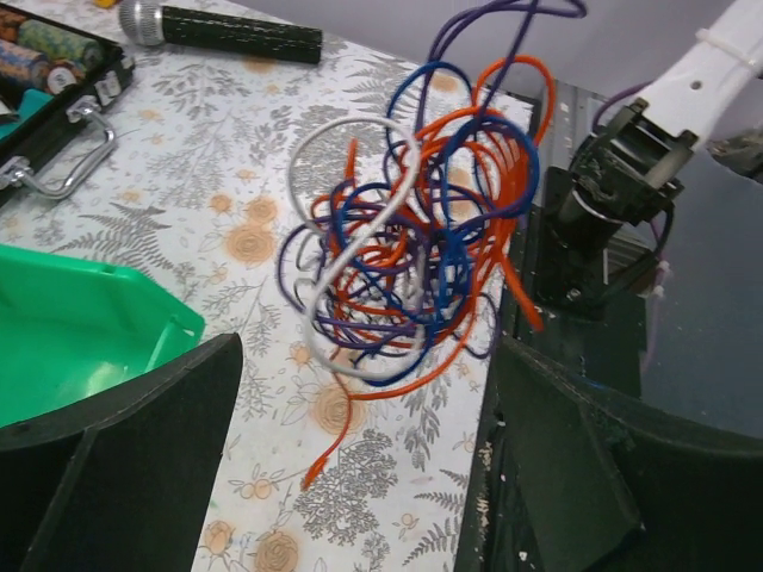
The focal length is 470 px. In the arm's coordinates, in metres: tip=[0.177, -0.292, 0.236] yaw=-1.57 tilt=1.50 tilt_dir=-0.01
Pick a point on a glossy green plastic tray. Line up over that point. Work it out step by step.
Glossy green plastic tray: at (86, 327)
Spot straight below the gripper: (316, 493)
Error right in the image ≈ -0.183 m
Error up in the image ≈ 0.107 m
Image right, in the arm's axes = (cos(yaw), sin(yaw)) = (cos(-1.57), sin(-1.57)) = (0.001, -1.000)
Image up, in the arm's axes = (-sin(yaw), cos(yaw)) = (1.000, 0.001)
Move = error right × image right + error up × image up = -0.183 × (0.001, -1.000) + 0.107 × (1.000, 0.001) = (0.107, 0.183) m
Goal = tip + move = (0.177, -0.292) + (0.107, 0.183) = (0.284, -0.109) m
Distance to move = √(0.107² + 0.183²) = 0.212 m
Lined up before the move (within 0.02 m)? 0.212 ≥ 0.02, so no
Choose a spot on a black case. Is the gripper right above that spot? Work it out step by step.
Black case: at (51, 130)
Spot straight below the gripper: (316, 493)
Error right in the image ≈ -0.267 m
Error up in the image ≈ 0.290 m
Image right, in the arm's axes = (cos(yaw), sin(yaw)) = (cos(-1.57), sin(-1.57)) = (0.001, -1.000)
Image up, in the arm's axes = (-sin(yaw), cos(yaw)) = (1.000, 0.001)
Move = error right × image right + error up × image up = -0.267 × (0.001, -1.000) + 0.290 × (1.000, 0.001) = (0.290, 0.267) m
Goal = tip + move = (0.177, -0.292) + (0.290, 0.267) = (0.467, -0.025) m
Distance to move = √(0.290² + 0.267²) = 0.394 m
Lined up (within 0.02 m)? 0.394 ≥ 0.02, so no
